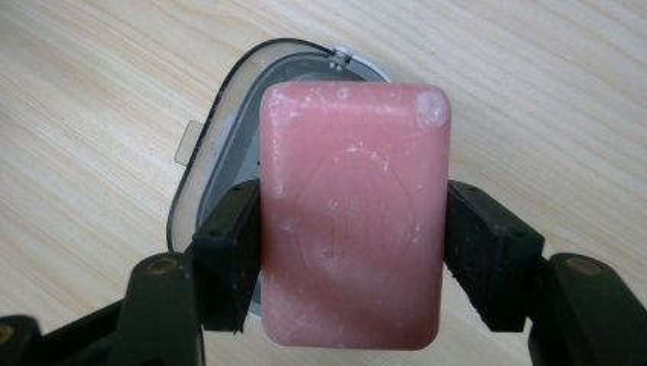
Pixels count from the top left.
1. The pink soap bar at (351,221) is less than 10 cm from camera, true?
Yes
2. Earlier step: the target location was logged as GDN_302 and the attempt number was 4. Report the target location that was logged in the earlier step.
The target location was logged as GDN_302.
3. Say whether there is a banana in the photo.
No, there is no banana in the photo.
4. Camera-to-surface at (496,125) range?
18.6 cm
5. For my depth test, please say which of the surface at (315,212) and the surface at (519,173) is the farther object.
The surface at (519,173)
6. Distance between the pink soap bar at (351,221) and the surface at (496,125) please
14.0 cm
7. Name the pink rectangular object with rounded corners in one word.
Soap.
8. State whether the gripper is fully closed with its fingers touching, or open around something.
The gripper is open around an object, with its fingers apart and holding it between them.
